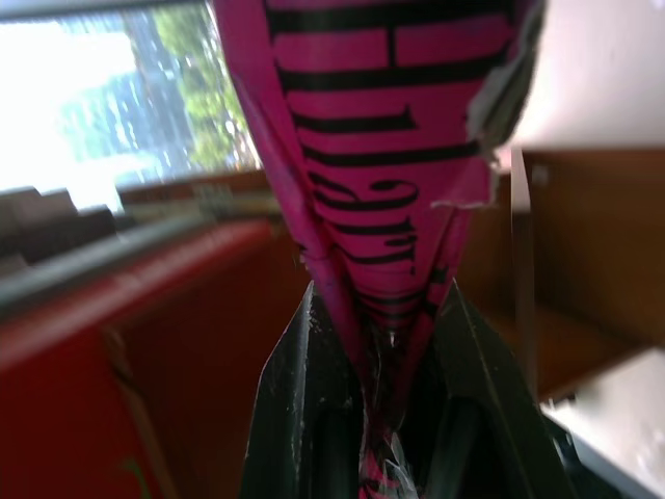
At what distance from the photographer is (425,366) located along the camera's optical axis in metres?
0.065

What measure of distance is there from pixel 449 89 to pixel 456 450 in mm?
50

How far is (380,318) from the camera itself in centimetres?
6.2

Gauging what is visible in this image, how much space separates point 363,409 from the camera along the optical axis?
2.50 inches

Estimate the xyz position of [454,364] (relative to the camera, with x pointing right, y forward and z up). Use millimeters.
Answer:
(18, 61, -17)

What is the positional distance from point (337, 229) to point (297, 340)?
21 millimetres

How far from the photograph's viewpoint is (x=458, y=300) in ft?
0.233

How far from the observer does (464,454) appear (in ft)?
0.193

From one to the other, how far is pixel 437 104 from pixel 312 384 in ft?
0.135

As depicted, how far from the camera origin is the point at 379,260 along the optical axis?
0.055 meters

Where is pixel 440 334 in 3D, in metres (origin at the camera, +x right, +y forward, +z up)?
(0.017, 0.065, -0.013)

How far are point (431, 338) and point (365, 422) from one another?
0.019 m

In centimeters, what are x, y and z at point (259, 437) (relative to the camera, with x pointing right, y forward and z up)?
(-1.0, 5.8, -2.7)

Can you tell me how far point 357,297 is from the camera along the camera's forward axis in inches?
2.43

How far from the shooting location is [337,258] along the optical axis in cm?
5.8

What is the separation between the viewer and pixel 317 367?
6.1cm
